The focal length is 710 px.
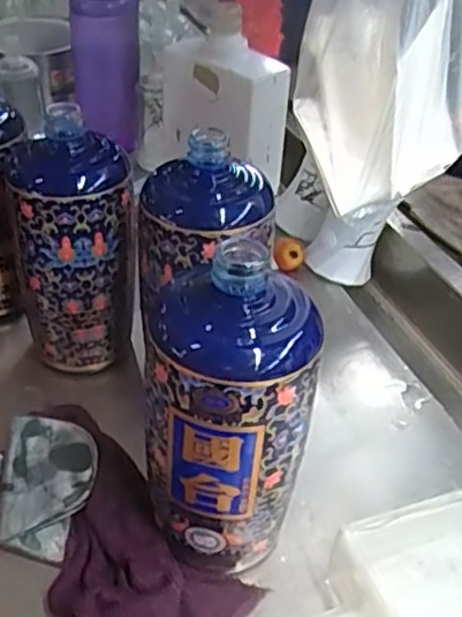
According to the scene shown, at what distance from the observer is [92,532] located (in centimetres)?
40.5

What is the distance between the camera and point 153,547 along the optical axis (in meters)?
0.393

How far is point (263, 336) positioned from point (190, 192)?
130 millimetres

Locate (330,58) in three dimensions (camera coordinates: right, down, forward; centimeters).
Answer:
(5.5, -14.2, 40.7)

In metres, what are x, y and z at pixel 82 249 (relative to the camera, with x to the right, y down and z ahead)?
(-0.096, -0.038, 0.449)

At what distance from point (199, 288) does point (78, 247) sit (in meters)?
0.143

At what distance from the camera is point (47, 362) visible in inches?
20.47

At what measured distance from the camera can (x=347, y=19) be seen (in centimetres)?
39.4

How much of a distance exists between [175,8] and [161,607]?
0.723m

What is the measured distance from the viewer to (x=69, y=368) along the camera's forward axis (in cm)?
51.4

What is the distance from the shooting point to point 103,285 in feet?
1.551

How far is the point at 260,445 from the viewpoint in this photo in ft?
1.096

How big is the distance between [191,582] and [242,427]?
0.403 feet

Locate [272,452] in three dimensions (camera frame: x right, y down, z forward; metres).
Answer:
(0.018, 0.067, 0.341)

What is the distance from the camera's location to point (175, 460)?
347 millimetres

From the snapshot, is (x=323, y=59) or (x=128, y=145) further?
(x=128, y=145)

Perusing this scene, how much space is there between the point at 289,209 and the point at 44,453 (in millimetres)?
342

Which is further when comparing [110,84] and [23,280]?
[110,84]

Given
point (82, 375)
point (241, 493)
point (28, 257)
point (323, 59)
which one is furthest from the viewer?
point (82, 375)

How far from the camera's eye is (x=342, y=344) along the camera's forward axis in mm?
567

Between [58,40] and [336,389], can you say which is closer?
[336,389]

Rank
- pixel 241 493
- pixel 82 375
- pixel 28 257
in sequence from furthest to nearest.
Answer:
pixel 82 375
pixel 28 257
pixel 241 493

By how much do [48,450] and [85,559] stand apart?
73 mm
